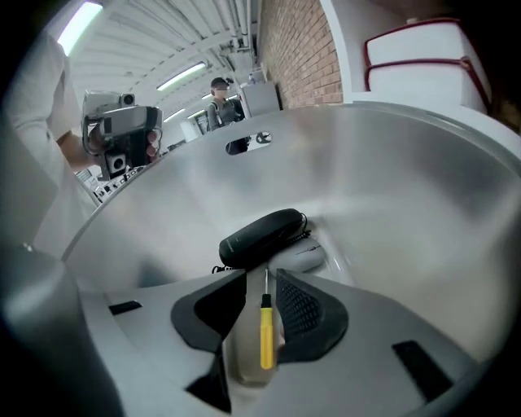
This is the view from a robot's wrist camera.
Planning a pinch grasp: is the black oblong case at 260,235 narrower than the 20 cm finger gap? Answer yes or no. yes
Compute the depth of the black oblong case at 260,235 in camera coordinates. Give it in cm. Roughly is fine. The camera is 23 cm from the black oblong case at 260,235.
